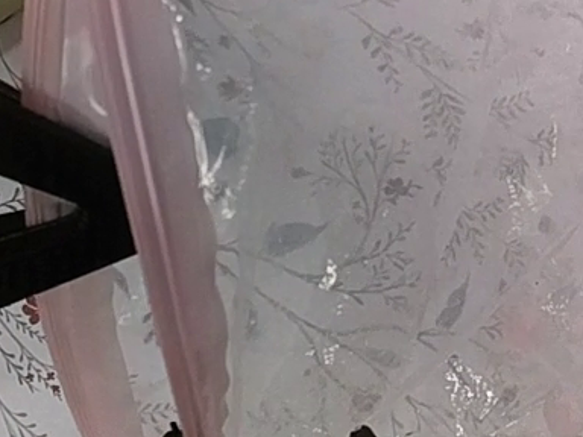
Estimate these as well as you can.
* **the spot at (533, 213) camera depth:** 11.0 inches
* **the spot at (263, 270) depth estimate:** 9.4 inches
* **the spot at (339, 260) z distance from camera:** 9.8 inches
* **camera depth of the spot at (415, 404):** 10.0 inches
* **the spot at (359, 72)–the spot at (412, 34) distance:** 1.7 inches
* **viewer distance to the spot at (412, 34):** 10.6 inches
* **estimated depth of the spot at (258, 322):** 9.3 inches
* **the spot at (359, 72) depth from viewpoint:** 10.2 inches
